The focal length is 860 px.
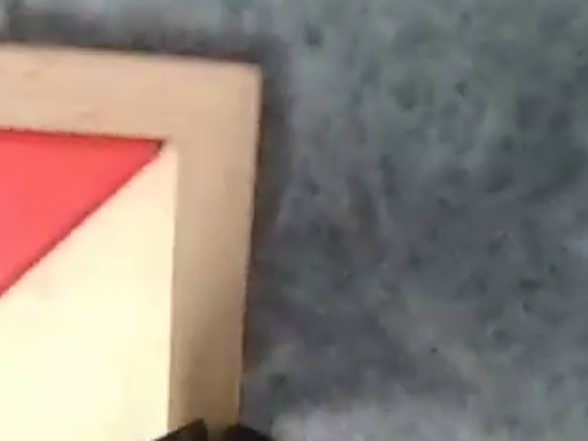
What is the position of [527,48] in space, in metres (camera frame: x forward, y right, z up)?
(0.103, 0.026, 0.019)

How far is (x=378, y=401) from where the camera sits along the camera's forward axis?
4.77 inches

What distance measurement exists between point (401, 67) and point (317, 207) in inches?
0.77

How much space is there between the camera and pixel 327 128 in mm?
106

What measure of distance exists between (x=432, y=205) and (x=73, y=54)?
0.047 m

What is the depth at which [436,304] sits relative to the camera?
0.378ft

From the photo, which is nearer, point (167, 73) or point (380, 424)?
point (167, 73)

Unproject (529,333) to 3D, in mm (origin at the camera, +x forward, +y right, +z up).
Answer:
(117, 31, -15)

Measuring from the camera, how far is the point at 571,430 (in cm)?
12.2

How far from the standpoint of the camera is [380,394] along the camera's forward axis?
4.74 inches

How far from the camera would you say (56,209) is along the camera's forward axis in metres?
0.109

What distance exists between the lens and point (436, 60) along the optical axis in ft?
0.338

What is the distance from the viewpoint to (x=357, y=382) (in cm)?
12.0

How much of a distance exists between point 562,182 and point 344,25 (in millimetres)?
33

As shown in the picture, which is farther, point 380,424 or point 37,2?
point 380,424

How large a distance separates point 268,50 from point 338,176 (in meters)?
0.018

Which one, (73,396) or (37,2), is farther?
(73,396)

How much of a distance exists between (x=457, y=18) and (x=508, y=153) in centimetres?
1.8

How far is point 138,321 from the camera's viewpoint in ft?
0.383

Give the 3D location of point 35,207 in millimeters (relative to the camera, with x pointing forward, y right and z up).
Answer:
(109, -33, 2)

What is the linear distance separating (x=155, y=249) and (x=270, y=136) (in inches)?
0.84
